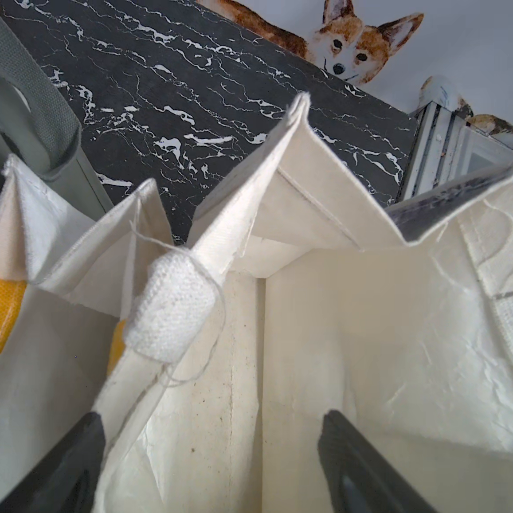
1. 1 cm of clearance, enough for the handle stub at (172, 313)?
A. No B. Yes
A. No
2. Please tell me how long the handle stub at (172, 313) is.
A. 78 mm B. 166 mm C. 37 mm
C. 37 mm
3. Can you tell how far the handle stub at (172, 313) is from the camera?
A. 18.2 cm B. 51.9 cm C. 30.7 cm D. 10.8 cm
D. 10.8 cm
